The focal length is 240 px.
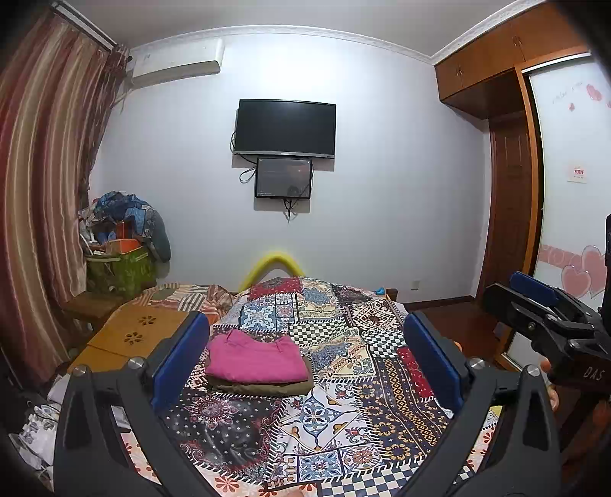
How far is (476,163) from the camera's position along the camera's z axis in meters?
1.83

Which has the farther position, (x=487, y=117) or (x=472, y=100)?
(x=487, y=117)

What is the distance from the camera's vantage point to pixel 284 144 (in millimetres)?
1539

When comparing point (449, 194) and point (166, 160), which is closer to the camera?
point (166, 160)

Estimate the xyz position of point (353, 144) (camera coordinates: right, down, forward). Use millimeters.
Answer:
(358, -783, 1667)

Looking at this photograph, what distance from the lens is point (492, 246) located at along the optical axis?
181.8 cm

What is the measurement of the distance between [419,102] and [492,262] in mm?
1694

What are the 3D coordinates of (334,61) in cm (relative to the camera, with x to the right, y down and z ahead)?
(23.1, -152.9, 149.3)

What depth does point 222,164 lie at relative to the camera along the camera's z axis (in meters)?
1.58

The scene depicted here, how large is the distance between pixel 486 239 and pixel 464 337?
109.1 cm

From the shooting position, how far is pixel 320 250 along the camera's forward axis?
1816mm

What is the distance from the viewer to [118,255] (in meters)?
1.17

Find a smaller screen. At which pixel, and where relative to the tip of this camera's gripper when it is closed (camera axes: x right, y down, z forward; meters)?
(283, 177), offset (-0.160, -0.512, 1.457)

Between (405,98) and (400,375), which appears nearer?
(400,375)

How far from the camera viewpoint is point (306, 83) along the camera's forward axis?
4.977 ft

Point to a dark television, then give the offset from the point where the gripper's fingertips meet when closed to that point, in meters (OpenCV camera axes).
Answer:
(285,128), offset (-0.149, -0.872, 1.384)

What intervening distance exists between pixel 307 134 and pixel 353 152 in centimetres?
38.3

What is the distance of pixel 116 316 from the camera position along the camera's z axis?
70.5cm

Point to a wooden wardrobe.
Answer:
[493, 65]

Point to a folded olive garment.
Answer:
(264, 387)

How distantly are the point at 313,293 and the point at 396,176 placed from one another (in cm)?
130.7

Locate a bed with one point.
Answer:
(382, 382)

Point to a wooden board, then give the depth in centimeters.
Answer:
(134, 333), 64.5 centimeters
